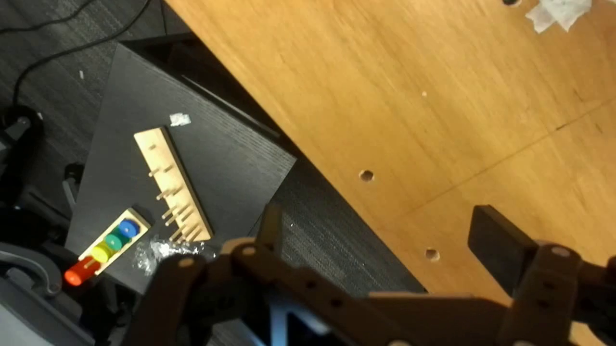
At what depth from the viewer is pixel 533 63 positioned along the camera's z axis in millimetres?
194

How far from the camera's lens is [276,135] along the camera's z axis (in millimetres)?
545

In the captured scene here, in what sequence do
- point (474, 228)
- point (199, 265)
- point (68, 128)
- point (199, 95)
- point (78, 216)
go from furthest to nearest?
1. point (68, 128)
2. point (78, 216)
3. point (199, 95)
4. point (474, 228)
5. point (199, 265)

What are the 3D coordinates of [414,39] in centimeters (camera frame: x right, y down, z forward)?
(6.0, -7.8, 20.2)

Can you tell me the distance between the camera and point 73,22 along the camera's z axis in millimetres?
1042

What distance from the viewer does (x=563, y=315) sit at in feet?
0.27

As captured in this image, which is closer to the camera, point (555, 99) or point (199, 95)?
point (555, 99)

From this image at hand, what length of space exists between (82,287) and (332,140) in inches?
47.35

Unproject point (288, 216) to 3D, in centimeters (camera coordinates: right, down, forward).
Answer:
(-7.1, 13.9, 118.3)

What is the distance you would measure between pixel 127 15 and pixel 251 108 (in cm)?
69.3

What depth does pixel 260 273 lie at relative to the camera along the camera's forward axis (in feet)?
0.34

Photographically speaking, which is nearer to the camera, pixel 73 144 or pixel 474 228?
pixel 474 228

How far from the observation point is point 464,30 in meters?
0.19

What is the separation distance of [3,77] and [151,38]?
971 mm

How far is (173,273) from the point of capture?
10.1 cm

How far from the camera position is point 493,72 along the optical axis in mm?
200

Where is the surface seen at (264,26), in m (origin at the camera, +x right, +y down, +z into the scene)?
(-0.028, -0.092, 0.217)

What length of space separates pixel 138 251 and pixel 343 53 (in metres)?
0.62

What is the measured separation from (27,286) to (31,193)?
658 millimetres

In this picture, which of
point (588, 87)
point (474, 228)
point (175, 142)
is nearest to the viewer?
point (474, 228)

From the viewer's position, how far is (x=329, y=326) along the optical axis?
77 millimetres

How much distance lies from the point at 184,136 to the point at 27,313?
27.21 inches

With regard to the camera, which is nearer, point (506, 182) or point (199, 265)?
point (199, 265)
